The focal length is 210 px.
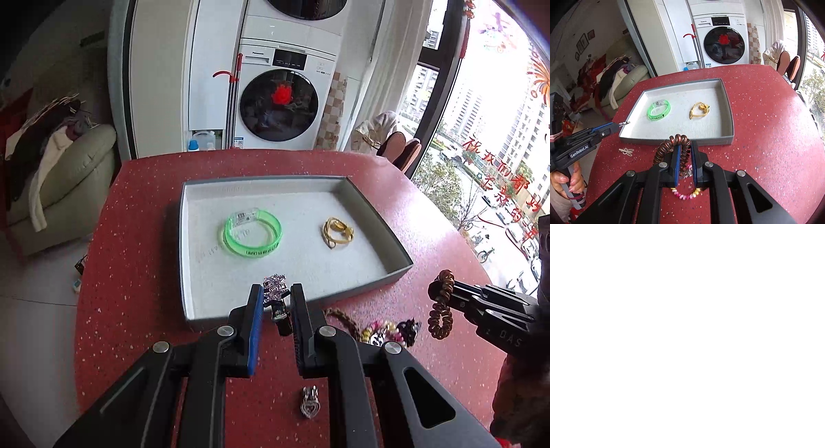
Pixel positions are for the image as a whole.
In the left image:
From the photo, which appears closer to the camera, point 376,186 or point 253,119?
point 376,186

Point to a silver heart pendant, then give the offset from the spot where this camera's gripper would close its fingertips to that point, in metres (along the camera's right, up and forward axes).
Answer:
(310,406), offset (0.031, -0.125, 0.018)

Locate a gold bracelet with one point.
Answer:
(337, 233)

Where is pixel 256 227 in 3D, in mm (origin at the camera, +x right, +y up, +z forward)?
(-28, 11, 292)

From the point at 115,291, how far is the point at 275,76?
126.4 cm

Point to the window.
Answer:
(498, 179)

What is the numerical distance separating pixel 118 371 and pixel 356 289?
0.274m

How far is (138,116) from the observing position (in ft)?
2.356

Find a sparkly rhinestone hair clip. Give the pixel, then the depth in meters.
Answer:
(275, 293), 0.128 meters

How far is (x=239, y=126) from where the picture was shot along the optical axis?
1.171 metres

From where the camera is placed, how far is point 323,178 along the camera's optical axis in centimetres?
36.5

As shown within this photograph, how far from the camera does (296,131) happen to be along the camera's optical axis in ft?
4.198

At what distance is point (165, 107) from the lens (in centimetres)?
73.5

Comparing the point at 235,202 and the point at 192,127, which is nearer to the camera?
the point at 235,202

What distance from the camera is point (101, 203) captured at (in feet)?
2.207

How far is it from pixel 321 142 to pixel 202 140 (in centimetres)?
84.6

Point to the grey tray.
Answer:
(188, 255)

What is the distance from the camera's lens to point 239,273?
0.789ft

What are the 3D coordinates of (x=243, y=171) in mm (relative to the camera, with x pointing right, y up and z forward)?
(-67, 124, 397)

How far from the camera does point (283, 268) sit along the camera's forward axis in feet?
0.840

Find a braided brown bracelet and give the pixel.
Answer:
(344, 318)

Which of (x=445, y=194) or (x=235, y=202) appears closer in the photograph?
(x=235, y=202)

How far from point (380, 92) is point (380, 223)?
118.9cm
